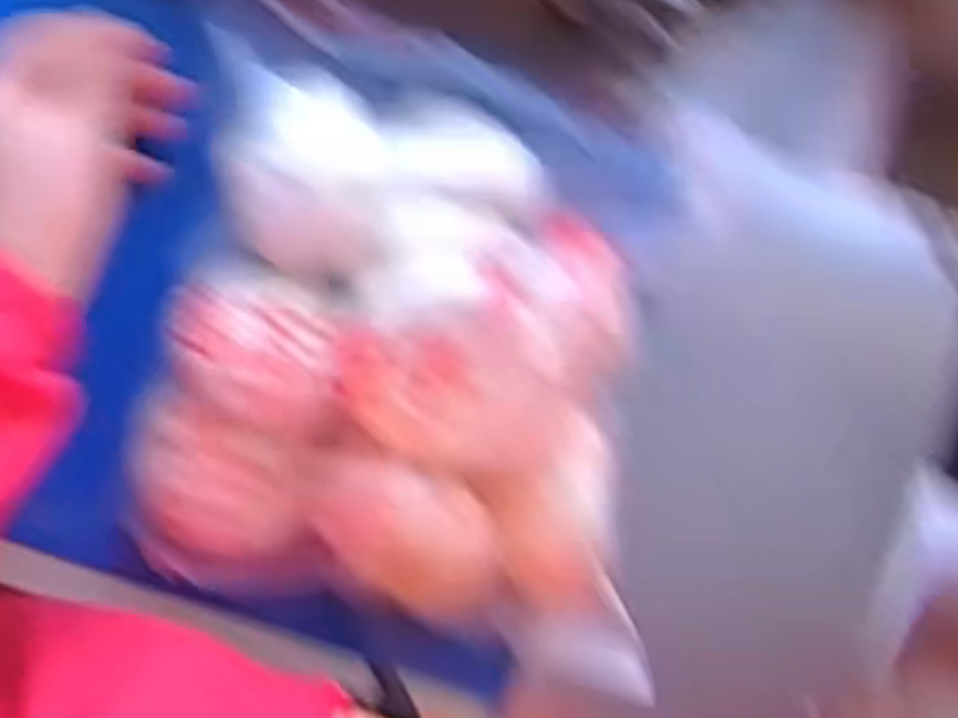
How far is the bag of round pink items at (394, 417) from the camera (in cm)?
54.2
